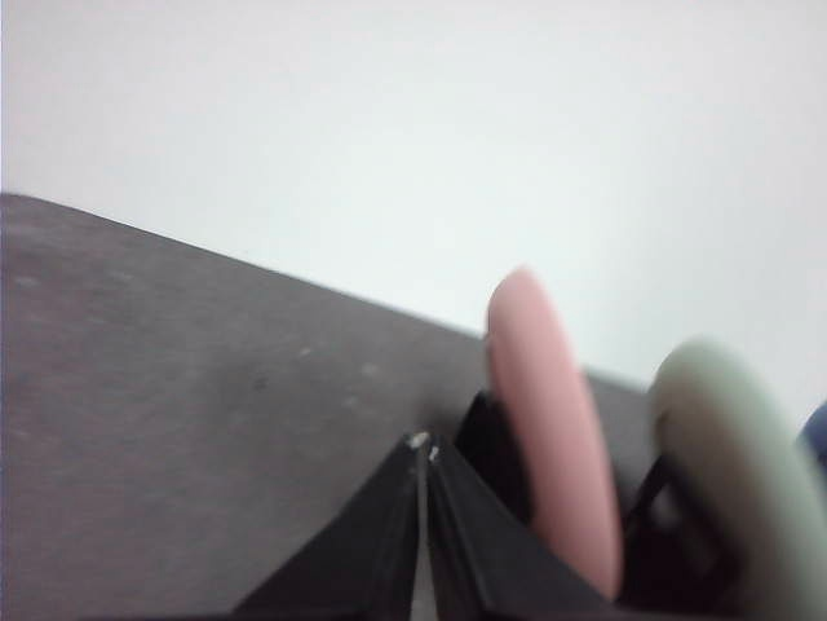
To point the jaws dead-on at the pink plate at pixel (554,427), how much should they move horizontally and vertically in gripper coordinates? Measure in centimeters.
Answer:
Go 6.2 centimeters right and 7.9 centimeters down.
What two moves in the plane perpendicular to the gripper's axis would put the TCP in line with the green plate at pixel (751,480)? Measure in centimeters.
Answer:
It's 18.1 centimeters right and 13.2 centimeters down.
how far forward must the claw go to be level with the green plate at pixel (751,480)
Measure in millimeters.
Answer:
About 169 millimeters.
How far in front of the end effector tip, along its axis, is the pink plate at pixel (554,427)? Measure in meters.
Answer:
0.138 meters ahead.
